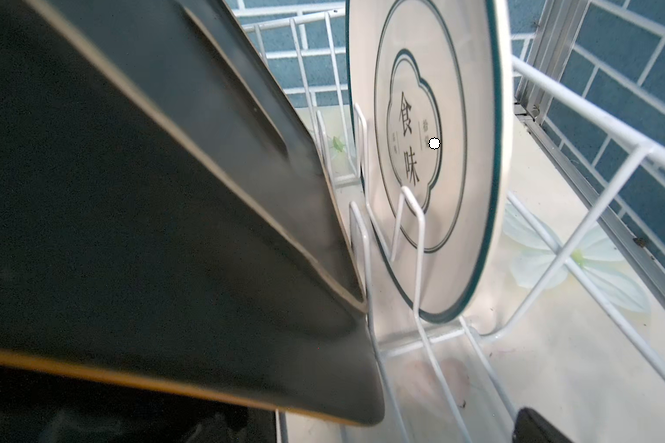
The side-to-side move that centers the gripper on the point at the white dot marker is 3.3 cm right.
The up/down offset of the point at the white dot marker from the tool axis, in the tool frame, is 7.1 cm up.
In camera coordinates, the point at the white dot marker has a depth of 13.4 cm.
